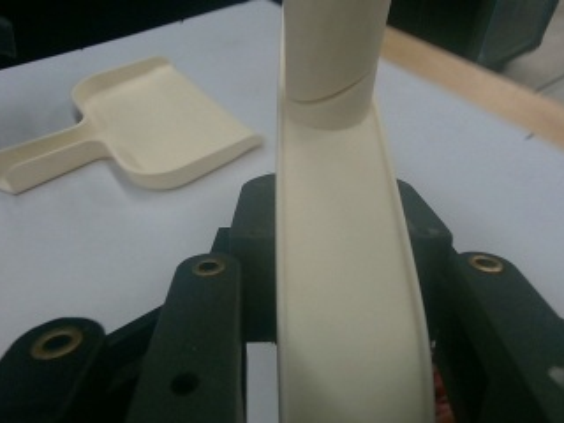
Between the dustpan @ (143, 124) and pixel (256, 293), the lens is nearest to pixel (256, 293).
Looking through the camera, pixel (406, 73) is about 38 centimetres away.
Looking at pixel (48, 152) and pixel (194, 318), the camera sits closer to pixel (194, 318).
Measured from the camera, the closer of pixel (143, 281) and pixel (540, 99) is pixel (143, 281).
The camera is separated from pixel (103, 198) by 28 centimetres.
